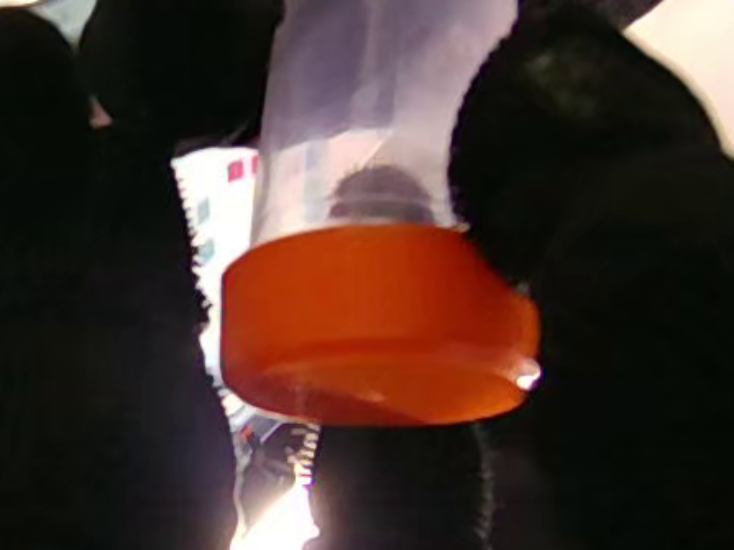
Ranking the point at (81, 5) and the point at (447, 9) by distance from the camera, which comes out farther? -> point at (81, 5)
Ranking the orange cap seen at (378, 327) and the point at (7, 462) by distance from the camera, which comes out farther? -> orange cap seen at (378, 327)
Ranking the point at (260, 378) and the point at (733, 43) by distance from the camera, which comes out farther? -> point at (733, 43)
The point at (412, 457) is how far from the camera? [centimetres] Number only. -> 13.1
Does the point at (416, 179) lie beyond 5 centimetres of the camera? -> Yes.
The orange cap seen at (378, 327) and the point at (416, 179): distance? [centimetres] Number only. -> 2.1
